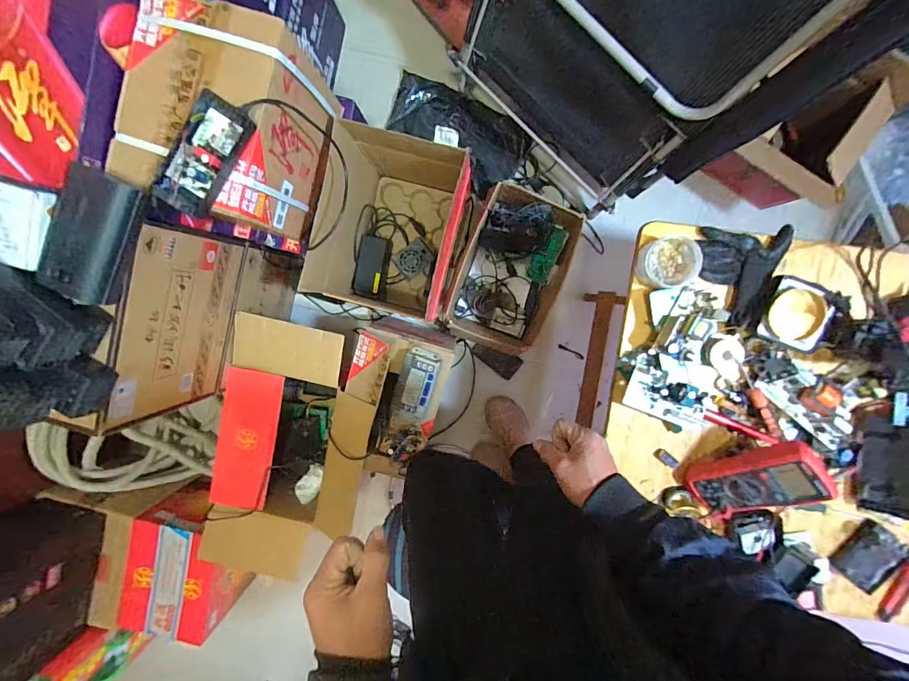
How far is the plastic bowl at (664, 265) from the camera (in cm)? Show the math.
Endpoints: (635, 262), (702, 262)
Physical size: about 11.1 cm
Size in pixels = 702 - 635 = 67 px
Focal length: about 400 px
Depth = focal length * physical size / size in pixels = 400 * 11.1 / 67 = 66.3 cm
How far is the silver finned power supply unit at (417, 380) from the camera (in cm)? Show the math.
Endpoints: (428, 350), (407, 420)
Physical size: about 17.8 cm
Size in pixels = sqrt((428 - 407)^2 + (420 - 350)^2) = 73 px
Depth = focal length * physical size / size in pixels = 400 * 17.8 / 73 = 97.5 cm
